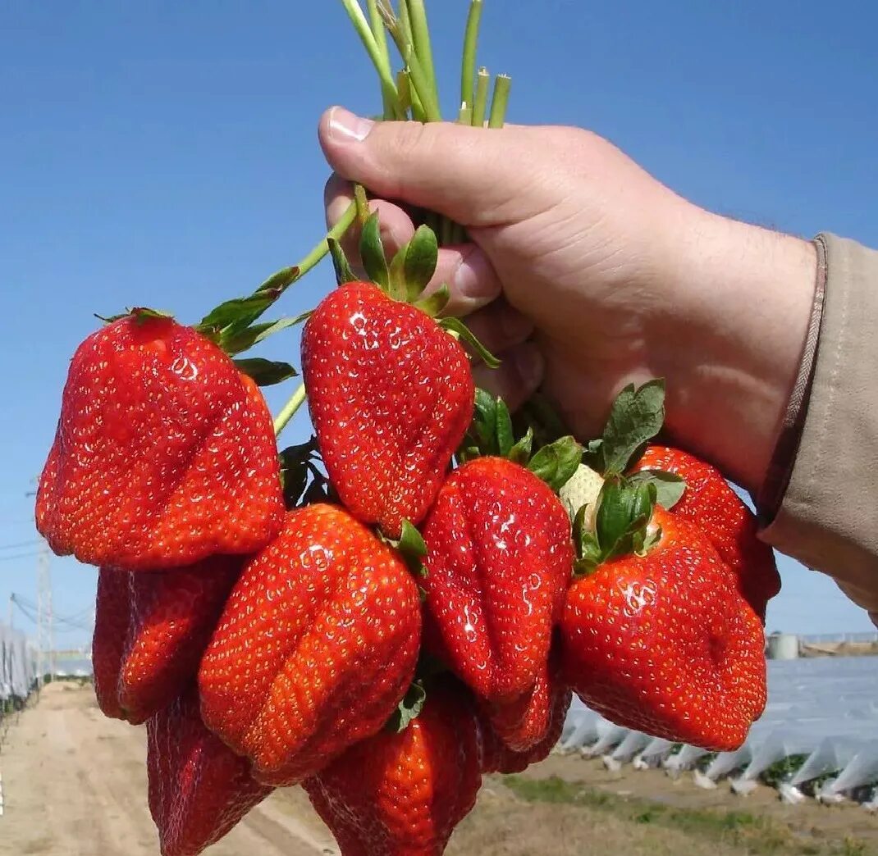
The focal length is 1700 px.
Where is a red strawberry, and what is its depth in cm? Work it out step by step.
Location: (312, 644)
Edges: (256, 773), (362, 526)
Size in pixels = √((362 - 256)² + (773 - 526)²) = 269 px
Physical size ≈ 7.0 cm
Depth = focal length × physical size / size in pixels = 1700 × 7.0 / 269 = 44.2 cm
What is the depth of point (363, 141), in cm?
53.0
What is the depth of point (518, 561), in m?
0.456
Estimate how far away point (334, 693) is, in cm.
43.8
